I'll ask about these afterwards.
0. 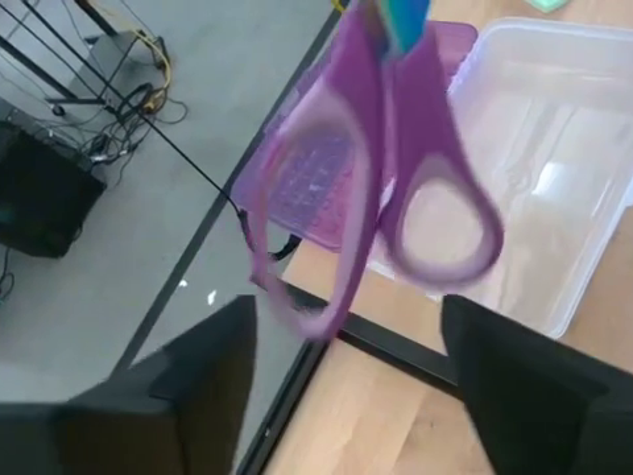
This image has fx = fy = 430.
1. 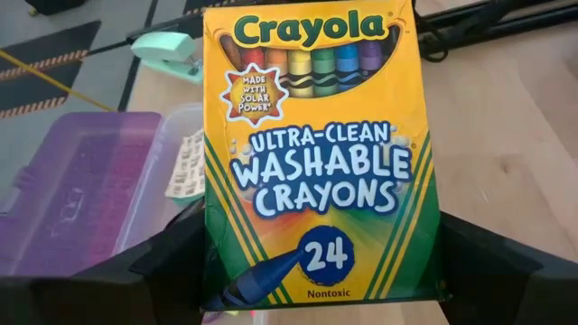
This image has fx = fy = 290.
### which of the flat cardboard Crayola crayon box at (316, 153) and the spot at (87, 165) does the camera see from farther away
the spot at (87, 165)

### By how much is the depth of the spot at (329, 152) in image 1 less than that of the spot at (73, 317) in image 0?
1842 millimeters

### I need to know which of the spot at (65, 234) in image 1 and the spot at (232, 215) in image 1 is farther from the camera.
the spot at (65, 234) in image 1

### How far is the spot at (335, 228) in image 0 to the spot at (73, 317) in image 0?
1987 millimeters

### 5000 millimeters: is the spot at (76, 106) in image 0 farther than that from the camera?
no

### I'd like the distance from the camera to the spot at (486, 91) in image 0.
322 millimeters

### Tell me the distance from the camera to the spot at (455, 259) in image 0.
282 millimeters

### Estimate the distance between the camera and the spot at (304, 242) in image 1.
83 millimeters

